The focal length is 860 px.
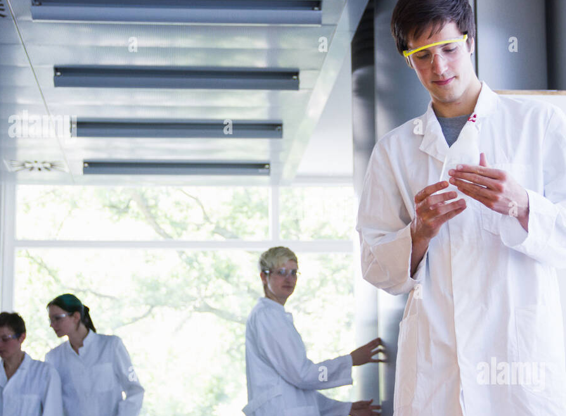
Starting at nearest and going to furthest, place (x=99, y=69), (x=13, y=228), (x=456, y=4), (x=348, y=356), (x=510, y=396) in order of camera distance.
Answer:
1. (x=510, y=396)
2. (x=456, y=4)
3. (x=348, y=356)
4. (x=99, y=69)
5. (x=13, y=228)

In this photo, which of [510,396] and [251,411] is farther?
[251,411]

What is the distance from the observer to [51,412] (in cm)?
436

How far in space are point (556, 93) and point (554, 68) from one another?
115 cm

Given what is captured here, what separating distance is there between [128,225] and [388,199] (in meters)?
5.75

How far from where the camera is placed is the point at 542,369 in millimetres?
1534

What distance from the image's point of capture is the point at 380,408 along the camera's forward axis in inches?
133

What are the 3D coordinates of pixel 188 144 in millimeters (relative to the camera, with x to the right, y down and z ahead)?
(-556, -377, 5159)

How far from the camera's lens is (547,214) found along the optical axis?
1.55 metres

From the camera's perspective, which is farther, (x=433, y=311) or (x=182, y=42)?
(x=182, y=42)

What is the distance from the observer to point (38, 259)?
7237mm

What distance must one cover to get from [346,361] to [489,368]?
189 centimetres

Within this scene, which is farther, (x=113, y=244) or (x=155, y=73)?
(x=113, y=244)

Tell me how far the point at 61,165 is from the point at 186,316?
1979mm

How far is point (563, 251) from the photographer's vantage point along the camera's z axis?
1.58m

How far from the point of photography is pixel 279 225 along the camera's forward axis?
7506 millimetres

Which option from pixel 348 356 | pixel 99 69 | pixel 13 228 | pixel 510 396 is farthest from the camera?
pixel 13 228

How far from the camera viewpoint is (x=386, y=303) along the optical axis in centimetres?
331

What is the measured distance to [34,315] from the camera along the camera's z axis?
23.3ft

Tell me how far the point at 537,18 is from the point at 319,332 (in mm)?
4205

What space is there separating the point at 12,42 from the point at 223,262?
12.5ft

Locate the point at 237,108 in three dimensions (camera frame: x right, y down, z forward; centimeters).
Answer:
(-24, -52, 457)

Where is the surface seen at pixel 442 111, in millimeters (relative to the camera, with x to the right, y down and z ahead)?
(341, -208, 1846)
